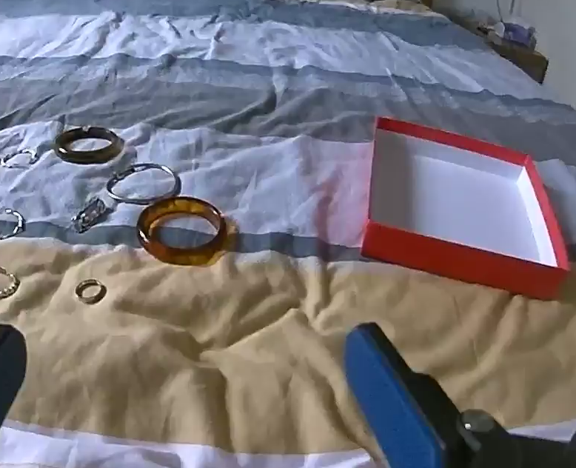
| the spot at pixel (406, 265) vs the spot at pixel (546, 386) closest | the spot at pixel (546, 386) |
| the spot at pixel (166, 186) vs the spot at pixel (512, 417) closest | the spot at pixel (512, 417) |
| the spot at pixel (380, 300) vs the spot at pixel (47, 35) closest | the spot at pixel (380, 300) |
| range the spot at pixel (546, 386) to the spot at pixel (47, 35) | 38.8 inches |
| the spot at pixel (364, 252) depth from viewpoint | 15.6 inches |
